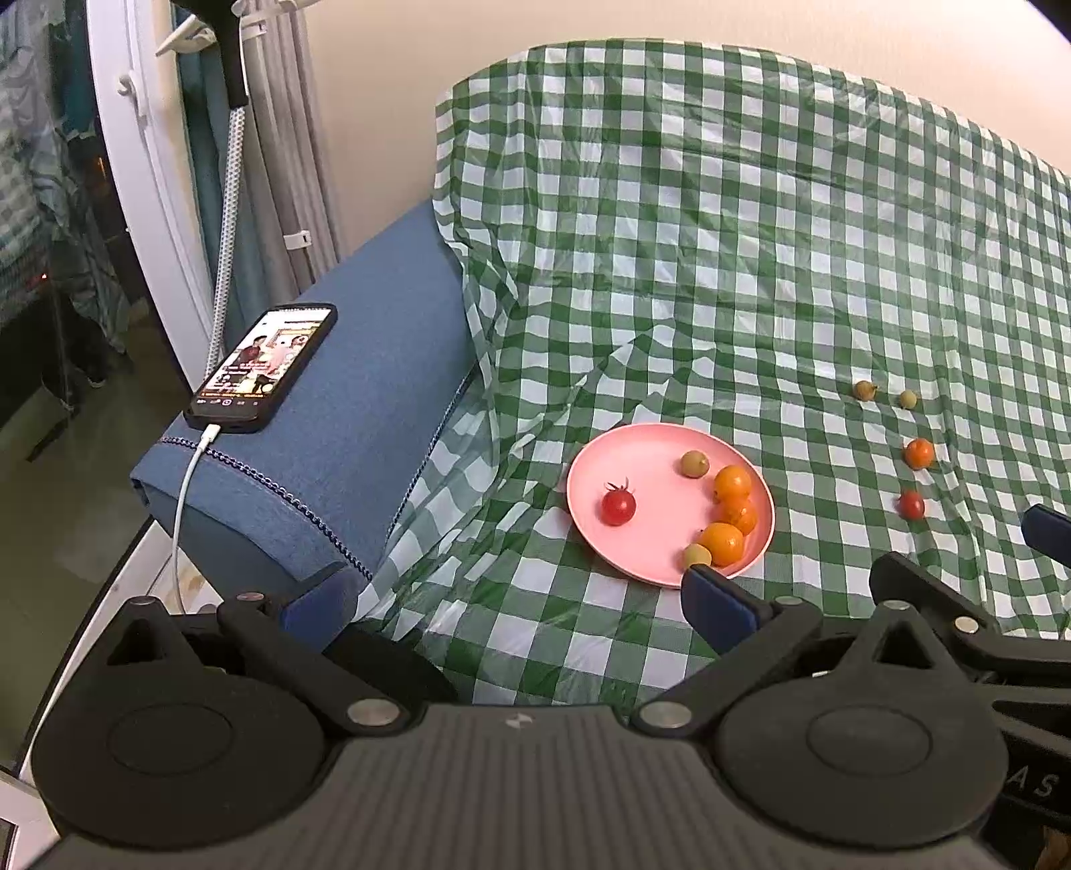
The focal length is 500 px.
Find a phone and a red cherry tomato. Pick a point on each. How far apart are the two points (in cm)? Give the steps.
Phone: at (239, 397), depth ≈ 31.6 cm
Red cherry tomato: at (619, 502), depth ≈ 43.1 cm
Difference in the image plane ≈ 30.1 cm
Depth difference = 43.1 − 31.6 = 11.5 cm
Straight-line distance = √(difference in the image plane² + depth difference²) = √(30.1² + 11.5²) = 32.2 cm
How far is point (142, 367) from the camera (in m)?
0.961
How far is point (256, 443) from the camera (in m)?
0.303
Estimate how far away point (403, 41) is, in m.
0.713
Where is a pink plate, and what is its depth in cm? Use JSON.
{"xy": [675, 506], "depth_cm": 45.3}
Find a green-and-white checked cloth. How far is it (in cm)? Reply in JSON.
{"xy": [708, 239], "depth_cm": 64.5}
